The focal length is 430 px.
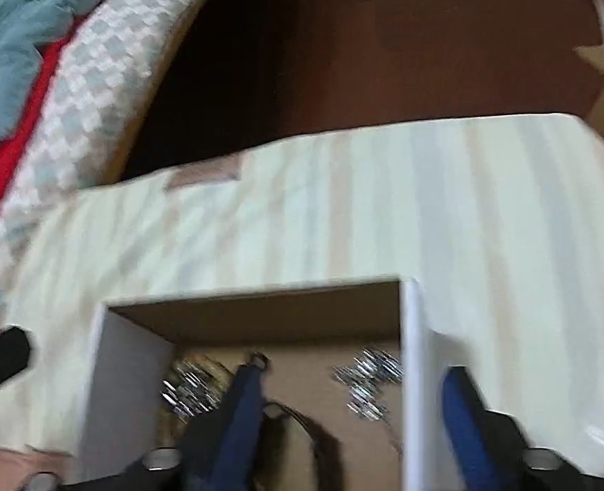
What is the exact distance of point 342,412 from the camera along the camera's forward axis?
0.221 m

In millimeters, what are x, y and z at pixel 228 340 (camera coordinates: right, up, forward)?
(-46, -57, 257)

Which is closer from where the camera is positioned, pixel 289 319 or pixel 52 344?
pixel 289 319

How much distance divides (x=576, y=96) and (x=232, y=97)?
3.038 feet

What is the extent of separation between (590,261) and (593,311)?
0.030 meters

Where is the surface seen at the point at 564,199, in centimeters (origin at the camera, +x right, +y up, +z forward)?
(15.7, 3.0, 22.3)

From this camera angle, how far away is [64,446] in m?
0.269

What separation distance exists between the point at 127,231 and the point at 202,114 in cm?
95.0

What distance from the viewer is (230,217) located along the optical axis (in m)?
0.320

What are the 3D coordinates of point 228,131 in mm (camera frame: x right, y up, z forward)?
(-203, 309, 1132)

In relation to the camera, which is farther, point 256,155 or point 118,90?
point 118,90

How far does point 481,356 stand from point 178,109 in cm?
128.3

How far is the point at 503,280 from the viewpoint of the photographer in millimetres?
222

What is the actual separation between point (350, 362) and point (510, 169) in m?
0.157

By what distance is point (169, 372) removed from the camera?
0.890 feet

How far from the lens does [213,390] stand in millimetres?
252

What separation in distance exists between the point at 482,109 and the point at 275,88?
22.59 inches

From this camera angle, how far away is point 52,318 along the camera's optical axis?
351mm

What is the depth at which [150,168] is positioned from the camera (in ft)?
3.864

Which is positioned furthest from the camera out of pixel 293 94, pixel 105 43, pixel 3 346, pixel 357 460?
pixel 293 94

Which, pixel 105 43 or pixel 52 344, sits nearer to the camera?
pixel 52 344

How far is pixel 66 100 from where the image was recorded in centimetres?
56.0

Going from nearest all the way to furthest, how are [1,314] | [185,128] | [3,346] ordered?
1. [3,346]
2. [1,314]
3. [185,128]
